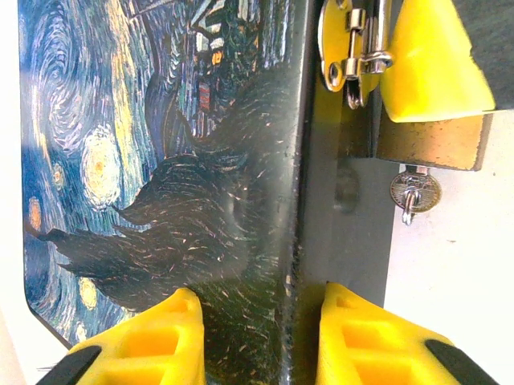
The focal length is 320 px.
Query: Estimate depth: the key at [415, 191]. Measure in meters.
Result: 0.121
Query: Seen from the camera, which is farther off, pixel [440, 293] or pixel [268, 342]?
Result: pixel [440, 293]
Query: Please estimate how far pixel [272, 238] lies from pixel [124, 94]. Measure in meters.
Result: 0.069
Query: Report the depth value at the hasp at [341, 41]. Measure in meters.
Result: 0.059
